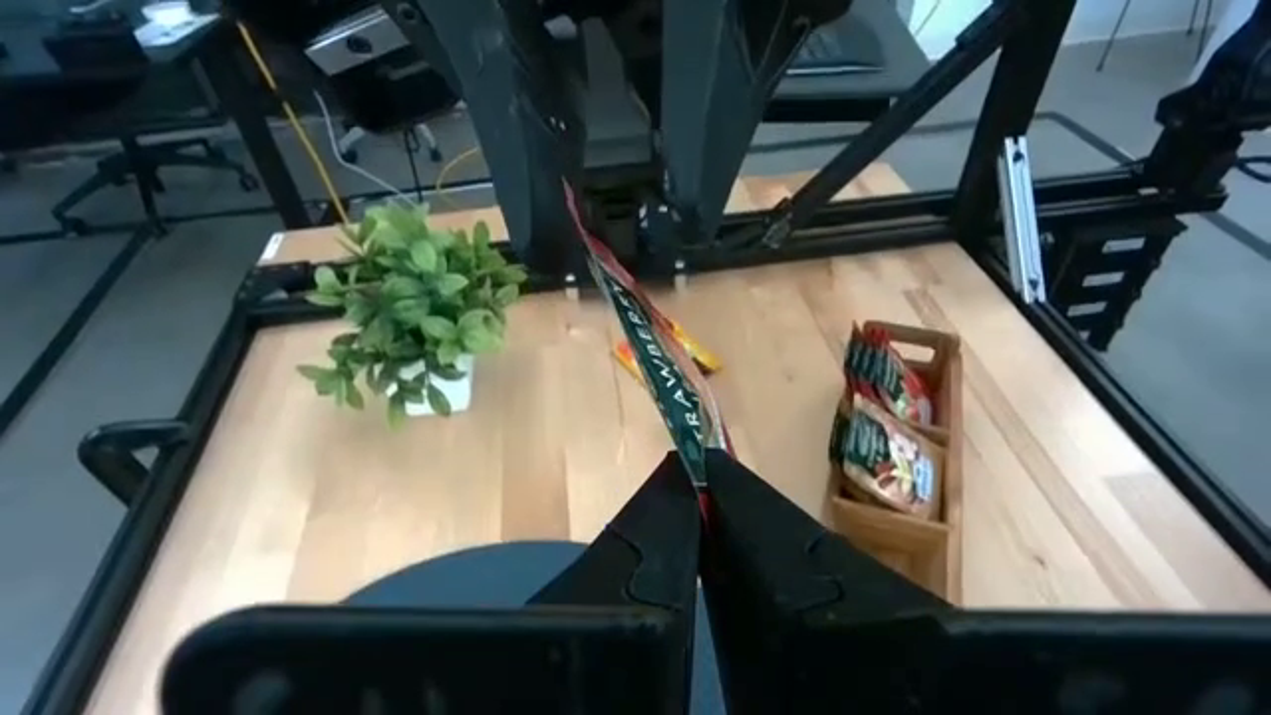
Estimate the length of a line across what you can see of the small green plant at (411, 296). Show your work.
Actual size ≈ 13.0 cm
Edge pixels: (371, 393), (440, 228)
Size in pixels = √((440 - 371)² + (393 - 228)²) = 179 px
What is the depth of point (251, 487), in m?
0.490
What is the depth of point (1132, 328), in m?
1.743
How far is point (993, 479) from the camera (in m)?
0.462
